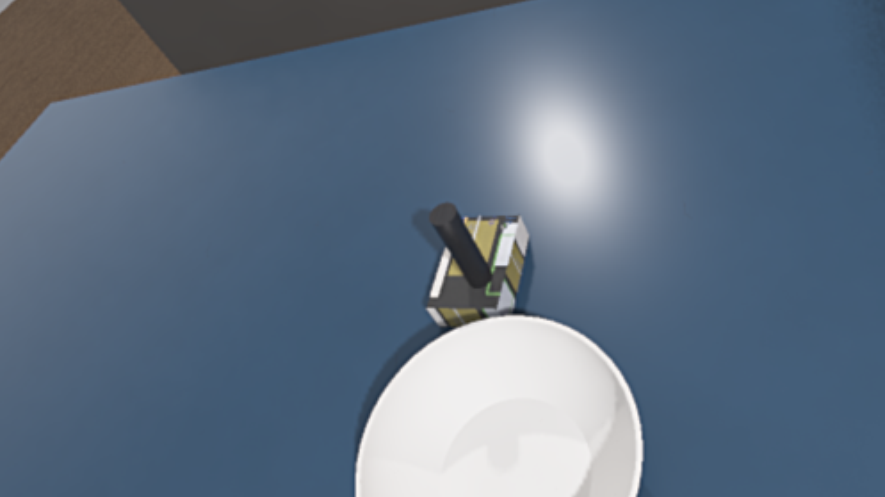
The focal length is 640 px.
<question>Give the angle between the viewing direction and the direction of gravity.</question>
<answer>About 45°</answer>
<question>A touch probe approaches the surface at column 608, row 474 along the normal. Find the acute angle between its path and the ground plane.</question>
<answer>About 47°</answer>
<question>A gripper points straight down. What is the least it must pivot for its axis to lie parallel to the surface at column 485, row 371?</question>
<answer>About 44°</answer>
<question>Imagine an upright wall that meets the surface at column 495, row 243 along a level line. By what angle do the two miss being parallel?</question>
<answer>About 90°</answer>
